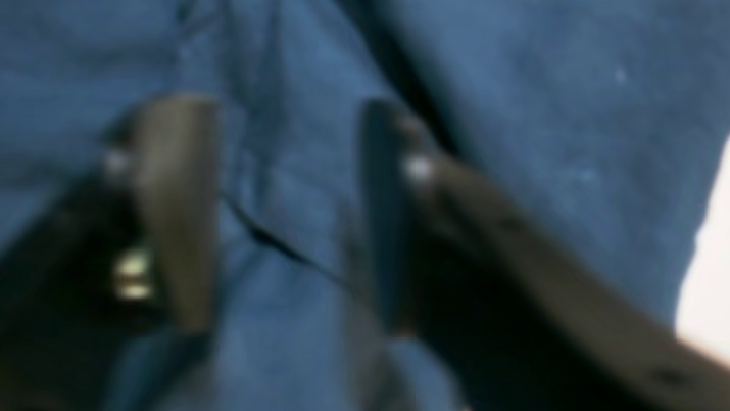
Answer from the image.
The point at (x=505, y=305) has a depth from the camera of 7 centimeters.
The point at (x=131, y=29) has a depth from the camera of 13 centimeters.
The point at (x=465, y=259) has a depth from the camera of 8 centimeters.
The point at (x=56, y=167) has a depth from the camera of 12 centimeters.
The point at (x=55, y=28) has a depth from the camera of 12 centimeters.
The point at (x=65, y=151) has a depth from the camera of 12 centimeters.
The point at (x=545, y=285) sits 7 centimeters from the camera.
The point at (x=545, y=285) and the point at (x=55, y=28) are 12 centimeters apart.
